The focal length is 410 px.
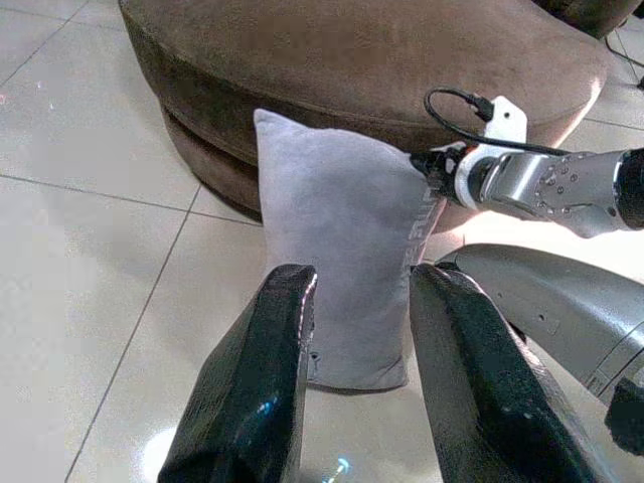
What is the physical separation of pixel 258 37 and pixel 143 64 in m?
0.250

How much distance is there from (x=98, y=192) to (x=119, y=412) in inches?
17.45

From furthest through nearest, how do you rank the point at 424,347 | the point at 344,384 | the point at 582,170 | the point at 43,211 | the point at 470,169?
the point at 43,211, the point at 344,384, the point at 470,169, the point at 582,170, the point at 424,347

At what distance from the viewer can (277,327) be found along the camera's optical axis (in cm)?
7.0

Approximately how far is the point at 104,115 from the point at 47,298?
460mm

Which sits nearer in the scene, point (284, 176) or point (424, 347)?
point (424, 347)

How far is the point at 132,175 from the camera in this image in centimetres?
85.5

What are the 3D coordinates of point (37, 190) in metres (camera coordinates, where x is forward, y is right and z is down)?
(0.816, -0.579, -0.103)

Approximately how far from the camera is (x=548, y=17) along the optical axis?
647mm

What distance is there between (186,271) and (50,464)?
0.335 m

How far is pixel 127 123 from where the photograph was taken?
930mm

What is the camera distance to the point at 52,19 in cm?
112.8

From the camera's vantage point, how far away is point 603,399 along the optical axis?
0.338m

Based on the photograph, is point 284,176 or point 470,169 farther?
point 284,176

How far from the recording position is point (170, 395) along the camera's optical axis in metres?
0.623

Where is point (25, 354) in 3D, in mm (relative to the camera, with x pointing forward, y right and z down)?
(638, -471, 176)

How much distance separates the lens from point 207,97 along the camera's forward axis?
565 mm

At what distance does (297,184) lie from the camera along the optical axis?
1.616 ft

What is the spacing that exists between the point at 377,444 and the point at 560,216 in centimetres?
44.9

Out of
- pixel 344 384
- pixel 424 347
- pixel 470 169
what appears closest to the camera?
pixel 424 347

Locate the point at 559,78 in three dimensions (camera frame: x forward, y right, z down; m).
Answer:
(0.563, 0.322, -0.225)

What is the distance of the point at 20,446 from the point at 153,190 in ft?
1.569
